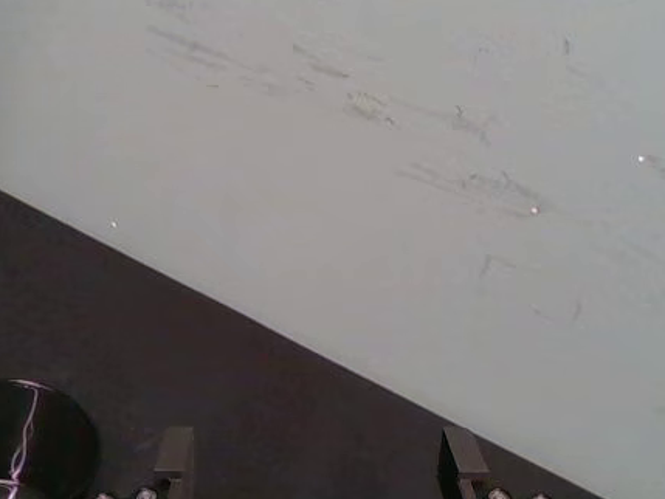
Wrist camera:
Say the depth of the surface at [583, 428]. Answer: 42.1cm
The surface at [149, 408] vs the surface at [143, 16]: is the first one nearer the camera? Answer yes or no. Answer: yes
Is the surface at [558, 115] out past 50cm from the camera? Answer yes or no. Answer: no
